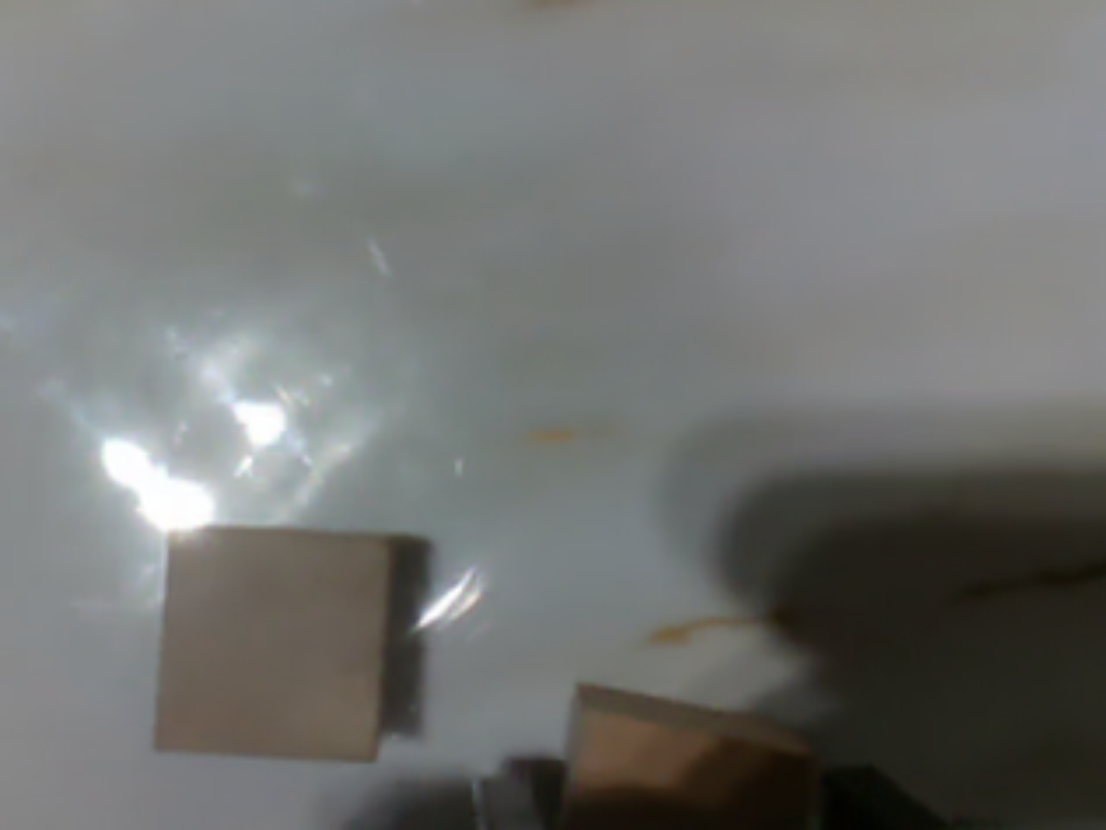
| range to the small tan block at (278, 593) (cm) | 20.3 |
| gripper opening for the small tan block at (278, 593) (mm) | 28 |
